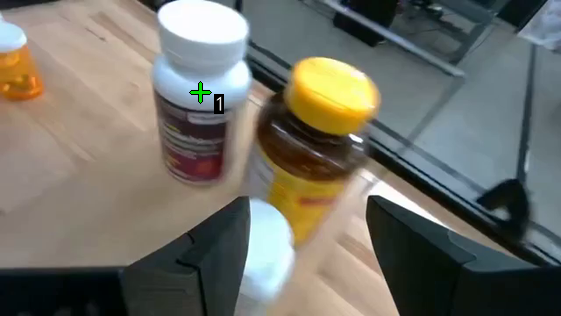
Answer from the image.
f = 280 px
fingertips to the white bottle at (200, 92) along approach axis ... 78 millimetres
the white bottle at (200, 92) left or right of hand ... left
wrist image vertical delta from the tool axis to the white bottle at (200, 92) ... 33 millimetres up
